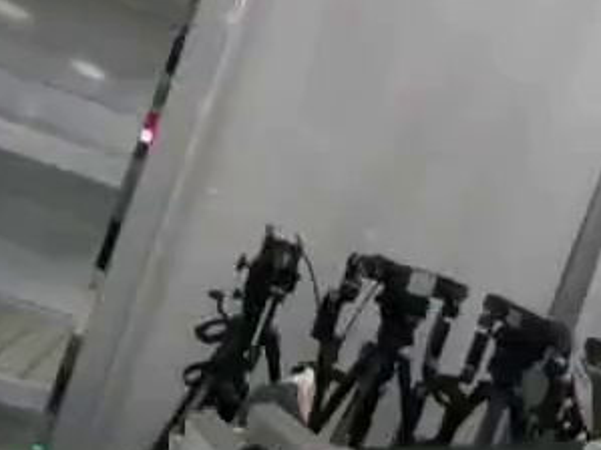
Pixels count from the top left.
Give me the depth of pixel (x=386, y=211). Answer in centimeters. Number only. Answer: 166.3
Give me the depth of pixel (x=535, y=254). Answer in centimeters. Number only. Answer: 174.0
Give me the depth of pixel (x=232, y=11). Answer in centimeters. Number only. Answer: 148.1
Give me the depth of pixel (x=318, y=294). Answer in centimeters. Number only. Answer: 163.7
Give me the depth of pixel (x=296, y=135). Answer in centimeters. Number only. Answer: 159.8
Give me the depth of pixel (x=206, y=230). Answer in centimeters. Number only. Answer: 159.4
